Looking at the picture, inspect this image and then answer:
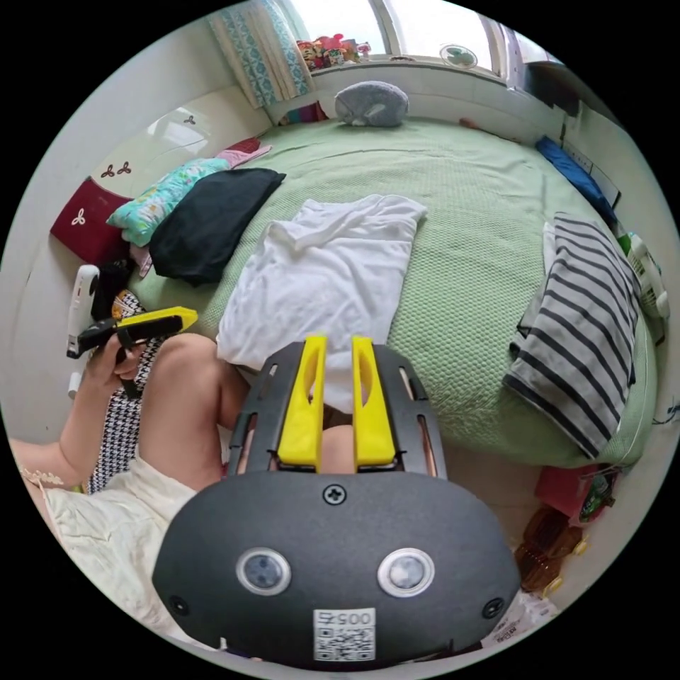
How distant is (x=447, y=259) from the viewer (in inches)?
9.71

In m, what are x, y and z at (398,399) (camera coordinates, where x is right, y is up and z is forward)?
(0.023, -0.023, 0.078)

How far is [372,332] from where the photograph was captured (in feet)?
0.77

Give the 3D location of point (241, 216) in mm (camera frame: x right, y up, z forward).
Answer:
(-220, 279, 349)

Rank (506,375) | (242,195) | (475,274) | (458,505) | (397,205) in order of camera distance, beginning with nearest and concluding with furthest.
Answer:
1. (458,505)
2. (506,375)
3. (475,274)
4. (397,205)
5. (242,195)

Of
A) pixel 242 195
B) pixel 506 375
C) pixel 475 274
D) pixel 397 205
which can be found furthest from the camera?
pixel 242 195

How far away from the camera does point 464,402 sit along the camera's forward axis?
0.647 feet

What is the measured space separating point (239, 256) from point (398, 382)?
0.42 metres

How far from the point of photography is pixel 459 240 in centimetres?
25.0

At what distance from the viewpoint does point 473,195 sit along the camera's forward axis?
28.3 cm

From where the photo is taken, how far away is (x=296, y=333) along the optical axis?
0.827 ft

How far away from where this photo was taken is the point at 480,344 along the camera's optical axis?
0.20 m

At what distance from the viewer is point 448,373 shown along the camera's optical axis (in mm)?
204

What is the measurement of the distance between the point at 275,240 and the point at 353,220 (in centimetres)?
14.4

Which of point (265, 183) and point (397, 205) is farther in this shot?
point (265, 183)

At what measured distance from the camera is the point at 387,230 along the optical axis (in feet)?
0.87

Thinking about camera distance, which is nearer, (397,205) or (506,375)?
(506,375)

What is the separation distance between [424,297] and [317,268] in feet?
0.51

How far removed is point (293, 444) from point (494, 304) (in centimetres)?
27.2

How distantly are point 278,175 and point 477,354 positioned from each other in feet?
2.00

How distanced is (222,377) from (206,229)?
0.31 meters

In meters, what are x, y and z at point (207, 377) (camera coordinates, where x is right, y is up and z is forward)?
(-0.220, -0.055, 0.280)

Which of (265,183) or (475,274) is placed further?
(265,183)
